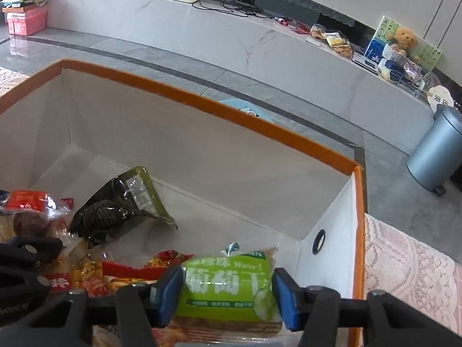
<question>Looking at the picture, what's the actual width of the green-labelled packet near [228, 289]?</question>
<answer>To fit around the green-labelled packet near [228, 289], the fingers should spread 1.4 inches.</answer>
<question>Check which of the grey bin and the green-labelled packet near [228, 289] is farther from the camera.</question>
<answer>In this photo, of the grey bin and the green-labelled packet near [228, 289], the more distant one is the grey bin.</answer>
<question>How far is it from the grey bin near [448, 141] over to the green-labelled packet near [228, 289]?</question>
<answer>The distance from the grey bin near [448, 141] to the green-labelled packet near [228, 289] is 54.7 inches.</answer>
